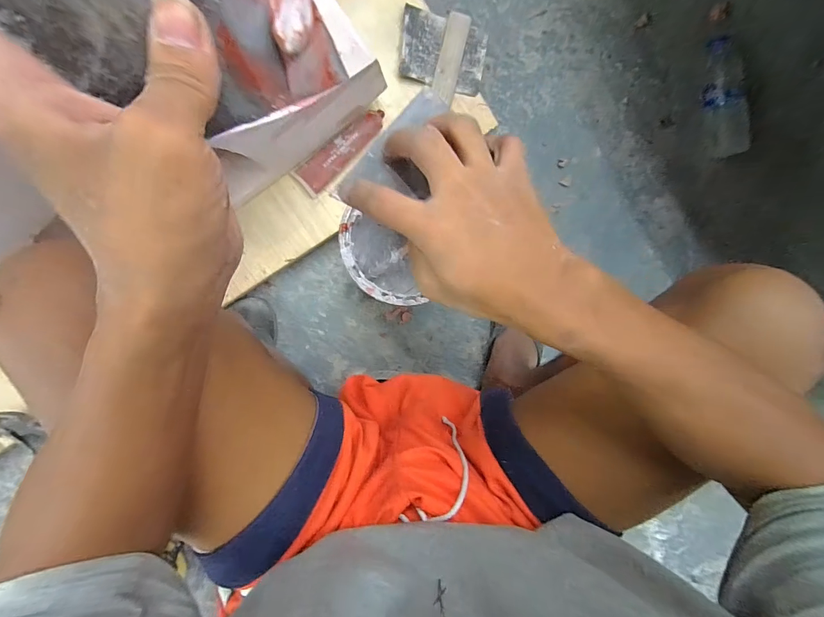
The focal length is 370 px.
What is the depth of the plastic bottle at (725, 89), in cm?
73.7
